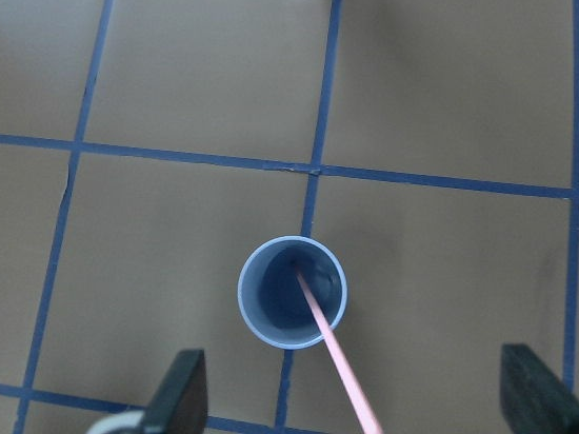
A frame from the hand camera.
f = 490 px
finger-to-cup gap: 10.8 inches
